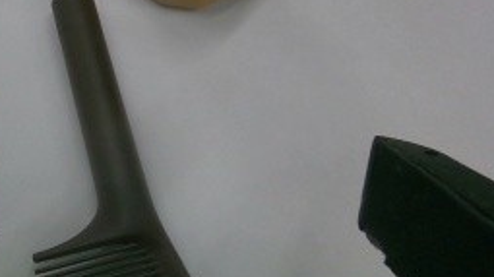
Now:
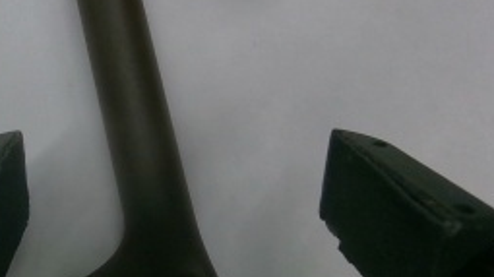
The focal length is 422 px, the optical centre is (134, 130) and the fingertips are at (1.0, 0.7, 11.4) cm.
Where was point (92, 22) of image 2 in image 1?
[72, 65]
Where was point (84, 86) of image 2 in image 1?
[67, 112]
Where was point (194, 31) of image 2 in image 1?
[149, 76]
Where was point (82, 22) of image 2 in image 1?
[66, 67]
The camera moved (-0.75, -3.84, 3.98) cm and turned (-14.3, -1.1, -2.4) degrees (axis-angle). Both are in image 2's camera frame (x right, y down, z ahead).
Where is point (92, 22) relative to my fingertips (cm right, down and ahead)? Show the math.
Match in image 1: (72, 65)
Lens distortion: small
With the camera's turn undone = (72, 65) rotated by (14.3, 1.1, 2.4) degrees = (81, -52)
Parallax in y = -52 − 22 = -74 px
Pixels from centre = -52 − 130 = -182 px
Depth = (focal length × move down − pixels from centre × move ahead) / parallax = (422 × (-3.84) − (-182) × 3.98) / (-74) = (-1620.48 − (-724.36)) / (-74) = -896.12 / (-74) = 12.1 cm
Right of the camera = (x − centre x) × depth / focal length = (92 − 134) × 12.1 / 422 = -1.2 cm
Down from the camera = (y − centre y) × depth / focal length = (22 − 130) × 12.1 / 422 = -3.1 cm
From the fingertips = (right, down, depth) − fingertips = (-1.2, -3.1, 12.1) − (1.0, 0.7, 11.4) = (-2.2, -3.8, 0.7) cm
Would the fingertips close on that exact spot? no
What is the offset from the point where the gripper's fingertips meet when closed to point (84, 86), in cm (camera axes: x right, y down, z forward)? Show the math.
Match in image 1: (67, 112)
Lens distortion: small
With the camera's turn undone = (67, 112) rotated by (14.3, 1.1, 2.4) degrees = (76, 0)
Parallax in y = 0 − 86 = -86 px
Pixels from centre = 0 − 130 = -130 px
Depth = (focal length × move down − pixels from centre × move ahead) / parallax = (422 × (-3.84) − (-130) × 3.98) / (-86) = (-1620.48 − (-517.4)) / (-86) = -1103.08 / (-86) = 12.8 cm
Right of the camera = (x − centre x) × depth / focal length = (84 − 134) × 12.8 / 422 = -1.5 cm
Down from the camera = (y − centre y) × depth / focal length = (86 − 130) × 12.8 / 422 = -1.3 cm
From the fingertips = (right, down, depth) − fingertips = (-1.5, -1.3, 12.8) − (1.0, 0.7, 11.4) = (-2.5, -2.0, 1.4) cm
Would the fingertips close on that exact spot? no
